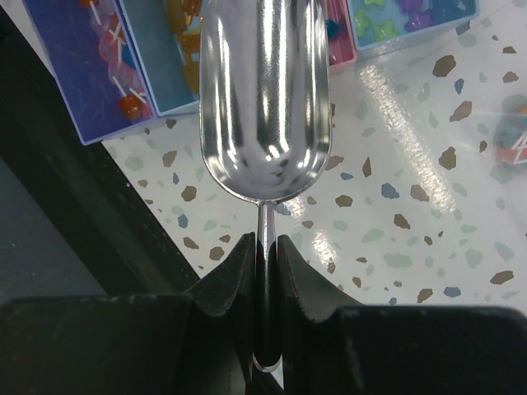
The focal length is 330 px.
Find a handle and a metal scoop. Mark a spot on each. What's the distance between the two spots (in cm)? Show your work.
Handle: pixel (266, 347), depth ≈ 11.1 cm
Metal scoop: pixel (264, 86), depth ≈ 12.6 cm
Offset across the image ≈ 9.5 cm
Depth offset = 12.6 − 11.1 = 1.5 cm
Distance = √(offset across the image² + depth offset²) = √(9.5² + 1.5²) = 9.6 cm
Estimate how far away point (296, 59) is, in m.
0.128
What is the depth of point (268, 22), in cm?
12.3
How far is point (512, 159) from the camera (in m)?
0.274
